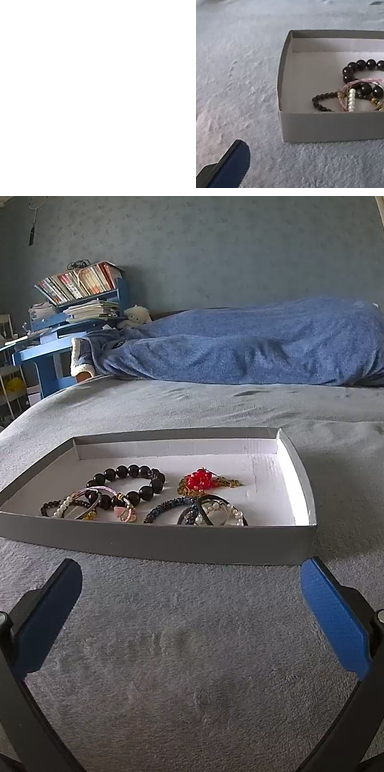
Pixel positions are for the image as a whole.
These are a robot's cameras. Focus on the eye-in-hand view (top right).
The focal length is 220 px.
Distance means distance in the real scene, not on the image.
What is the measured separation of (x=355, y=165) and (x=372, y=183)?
22mm

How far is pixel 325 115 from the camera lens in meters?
0.17

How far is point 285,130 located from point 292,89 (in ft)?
0.27

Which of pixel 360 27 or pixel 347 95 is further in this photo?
pixel 360 27

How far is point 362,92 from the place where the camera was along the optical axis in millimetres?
238

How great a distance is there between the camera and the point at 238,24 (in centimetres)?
46.9

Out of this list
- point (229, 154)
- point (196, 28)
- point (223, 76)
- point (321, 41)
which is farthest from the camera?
point (196, 28)

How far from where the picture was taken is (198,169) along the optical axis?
17.1cm

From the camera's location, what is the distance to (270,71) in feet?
0.98

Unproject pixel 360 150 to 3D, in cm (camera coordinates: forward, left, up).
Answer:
(17.9, -5.9, -5.0)

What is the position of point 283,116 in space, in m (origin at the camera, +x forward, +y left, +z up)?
(0.172, 0.005, -0.017)

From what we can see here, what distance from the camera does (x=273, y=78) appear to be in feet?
0.93

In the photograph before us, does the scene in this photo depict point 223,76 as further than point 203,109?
Yes

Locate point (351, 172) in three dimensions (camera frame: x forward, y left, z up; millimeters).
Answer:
(162, -46, -63)

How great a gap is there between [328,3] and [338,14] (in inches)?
4.24

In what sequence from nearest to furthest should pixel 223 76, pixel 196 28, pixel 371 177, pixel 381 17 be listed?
1. pixel 371 177
2. pixel 223 76
3. pixel 196 28
4. pixel 381 17

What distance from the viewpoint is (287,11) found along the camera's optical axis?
554mm

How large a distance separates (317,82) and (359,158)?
0.12 metres

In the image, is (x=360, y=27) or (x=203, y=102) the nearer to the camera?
(x=203, y=102)

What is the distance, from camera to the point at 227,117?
0.23 meters

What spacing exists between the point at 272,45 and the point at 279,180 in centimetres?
25.6

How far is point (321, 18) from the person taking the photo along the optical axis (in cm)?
50.0

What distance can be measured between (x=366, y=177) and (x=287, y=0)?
61.0cm
